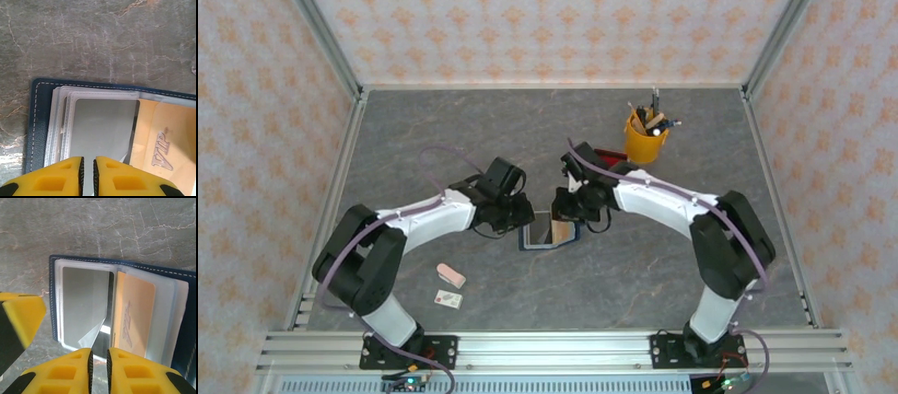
Question: Left or right of the gripper: the grey credit card at (102, 125)?
Answer: right

Question: Along the approach direction, how far must the gripper still advance to reach the grey credit card at (102, 125)? No need to be exact.
Answer: about 4 cm

